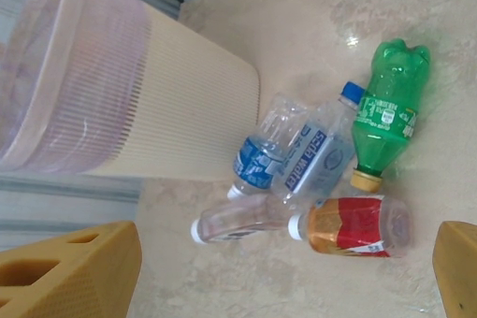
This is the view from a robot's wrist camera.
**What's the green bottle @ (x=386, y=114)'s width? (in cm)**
5.7cm.

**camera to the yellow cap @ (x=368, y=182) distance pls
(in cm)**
37.5cm.

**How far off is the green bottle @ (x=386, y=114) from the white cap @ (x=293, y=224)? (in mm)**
166mm.

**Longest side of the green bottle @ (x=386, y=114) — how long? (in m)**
0.153m.

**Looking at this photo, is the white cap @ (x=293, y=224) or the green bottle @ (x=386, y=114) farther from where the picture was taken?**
The white cap.

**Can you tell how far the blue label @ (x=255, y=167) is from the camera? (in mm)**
468mm.

